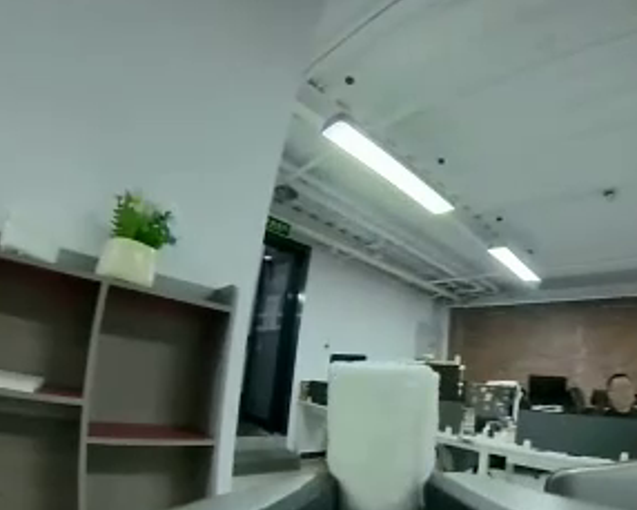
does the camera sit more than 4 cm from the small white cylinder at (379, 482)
Yep.
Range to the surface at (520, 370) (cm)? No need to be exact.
Roughly 385 cm.
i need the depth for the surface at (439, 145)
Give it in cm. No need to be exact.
Roughly 226 cm.
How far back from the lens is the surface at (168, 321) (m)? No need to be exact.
Roughly 0.66 m.
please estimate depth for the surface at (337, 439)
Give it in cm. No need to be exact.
Roughly 9 cm.
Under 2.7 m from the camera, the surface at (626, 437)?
Yep.
